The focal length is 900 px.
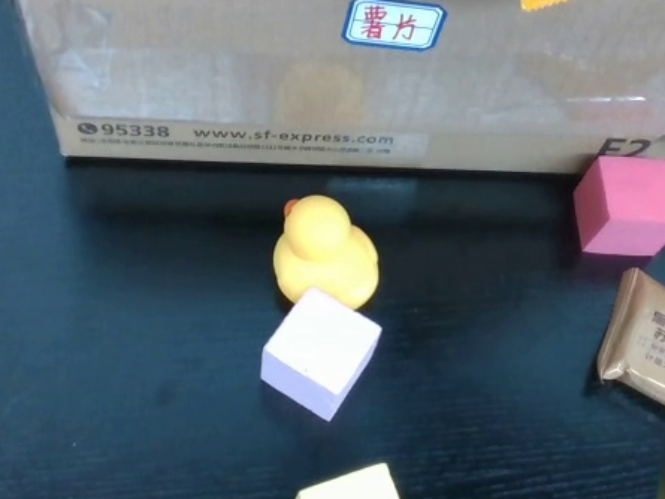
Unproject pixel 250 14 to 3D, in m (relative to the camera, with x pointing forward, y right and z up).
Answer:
(0.359, -0.032, 0.093)

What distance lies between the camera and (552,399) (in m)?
0.414

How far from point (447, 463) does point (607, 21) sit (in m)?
0.200

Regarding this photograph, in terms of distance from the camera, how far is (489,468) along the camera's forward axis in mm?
395

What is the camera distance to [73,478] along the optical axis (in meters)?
0.374

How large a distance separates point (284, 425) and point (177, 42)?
0.551 feet

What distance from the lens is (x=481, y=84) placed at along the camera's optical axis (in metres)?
0.404

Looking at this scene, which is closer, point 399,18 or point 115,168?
point 399,18

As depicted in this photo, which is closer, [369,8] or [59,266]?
[369,8]

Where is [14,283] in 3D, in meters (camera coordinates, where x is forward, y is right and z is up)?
(0.415, -0.142, -0.015)

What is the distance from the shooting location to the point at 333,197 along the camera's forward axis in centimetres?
45.8

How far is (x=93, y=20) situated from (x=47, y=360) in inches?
5.73

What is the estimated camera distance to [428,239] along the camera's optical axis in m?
0.451

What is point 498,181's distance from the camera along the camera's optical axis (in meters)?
0.474

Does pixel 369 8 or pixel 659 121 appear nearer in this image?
pixel 369 8

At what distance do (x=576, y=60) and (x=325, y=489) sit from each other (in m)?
0.211

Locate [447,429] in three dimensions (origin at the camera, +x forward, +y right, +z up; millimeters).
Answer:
(402, 51, -81)

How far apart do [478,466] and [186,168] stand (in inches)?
7.98

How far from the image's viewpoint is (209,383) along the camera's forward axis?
400 mm

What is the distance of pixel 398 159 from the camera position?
1.512 ft

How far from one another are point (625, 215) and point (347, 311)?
0.151 metres
